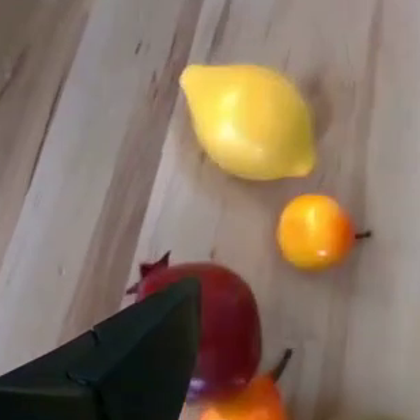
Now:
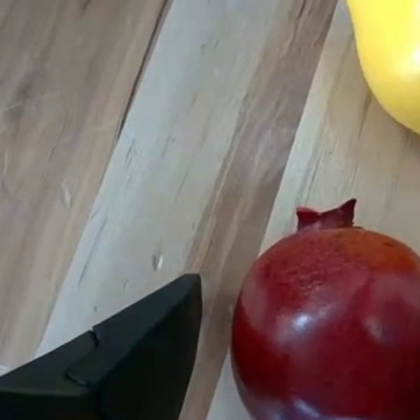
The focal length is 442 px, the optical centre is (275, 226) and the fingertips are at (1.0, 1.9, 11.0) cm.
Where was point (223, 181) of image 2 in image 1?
[106, 211]
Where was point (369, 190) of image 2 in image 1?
[207, 210]
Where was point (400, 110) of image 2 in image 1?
[219, 161]
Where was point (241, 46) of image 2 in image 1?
[112, 123]
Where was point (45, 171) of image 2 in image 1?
out of view
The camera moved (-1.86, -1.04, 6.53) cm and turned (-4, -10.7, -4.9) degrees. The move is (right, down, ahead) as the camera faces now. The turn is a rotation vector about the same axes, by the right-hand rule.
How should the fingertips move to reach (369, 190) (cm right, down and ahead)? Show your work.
Match in image 1: (207, 210)
Lens distortion: small
Without the rotation = (207, 210) rotated by (4, 10.7, 4.9) degrees = (293, 177)
Disparity in x = 293 - 369 = -76 px
Pixels from centre = 293 - 275 = 18 px
Depth = (focal length * move right - pixels from centre * move ahead) / disparity = (442 * (-1.86) - 18 * 6.53) / (-76) = (-822.12 - 117.54) / (-76) = -939.66 / (-76) = 12.4 cm
Right of the camera = (x - centre x) * depth / focal length = (369 - 275) * 12.4 / 442 = 2.6 cm
Down from the camera = (y - centre y) * depth / focal length = (190 - 226) * 12.4 / 442 = -1.0 cm
From the fingertips = (right, down, depth) - fingertips = (2.6, -1.0, 12.4) - (1.0, 1.9, 11.0) = (1.6, -2.9, 1.4) cm
Is that point where the fingertips would close? no
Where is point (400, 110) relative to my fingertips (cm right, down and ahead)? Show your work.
Match in image 1: (219, 161)
Lens distortion: small
Without the rotation = (219, 161) rotated by (4, 10.7, 4.9) degrees = (309, 128)
Disparity in x = 309 - 400 = -91 px
Pixels from centre = 309 - 275 = 34 px
Depth = (focal length * move right - pixels from centre * move ahead) / disparity = (442 * (-1.86) - 34 * 6.53) / (-91) = (-822.12 - 222.02) / (-91) = -1044.14 / (-91) = 11.5 cm
Right of the camera = (x - centre x) * depth / focal length = (400 - 275) * 11.5 / 442 = 3.3 cm
Down from the camera = (y - centre y) * depth / focal length = (110 - 226) * 11.5 / 442 = -3.0 cm
From the fingertips = (right, down, depth) - fingertips = (3.3, -3.0, 11.5) - (1.0, 1.9, 11.0) = (2.3, -4.9, 0.5) cm
Is that point where the fingertips would close? no
